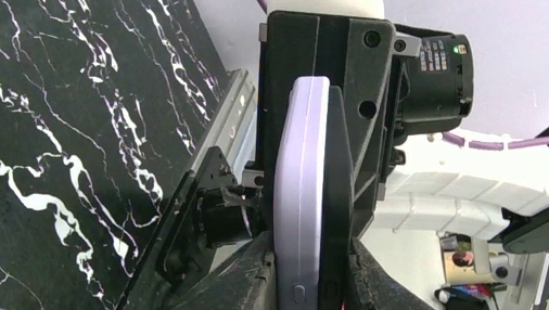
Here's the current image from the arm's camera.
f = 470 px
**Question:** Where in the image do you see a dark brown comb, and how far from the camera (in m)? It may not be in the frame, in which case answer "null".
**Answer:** null

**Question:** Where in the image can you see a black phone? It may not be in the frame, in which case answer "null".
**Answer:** x=339, y=216

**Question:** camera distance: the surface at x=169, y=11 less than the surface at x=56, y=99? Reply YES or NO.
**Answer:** NO

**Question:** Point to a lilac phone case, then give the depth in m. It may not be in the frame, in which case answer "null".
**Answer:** x=301, y=171, 0.117 metres

